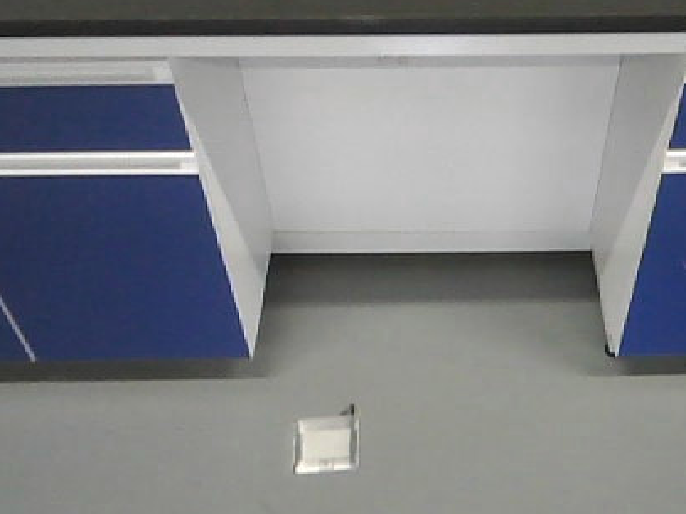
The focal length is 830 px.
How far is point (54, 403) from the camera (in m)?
1.634
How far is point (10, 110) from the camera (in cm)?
120.5
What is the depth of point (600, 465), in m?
1.508
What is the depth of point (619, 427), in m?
1.566
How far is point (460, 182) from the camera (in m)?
1.722
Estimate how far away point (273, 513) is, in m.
1.462
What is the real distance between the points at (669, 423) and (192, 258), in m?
0.910
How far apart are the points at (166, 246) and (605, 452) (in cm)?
85.7
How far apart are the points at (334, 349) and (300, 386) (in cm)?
10.9
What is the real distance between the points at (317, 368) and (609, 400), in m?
0.577
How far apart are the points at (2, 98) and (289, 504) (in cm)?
77.4
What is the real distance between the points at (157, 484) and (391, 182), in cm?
75.7
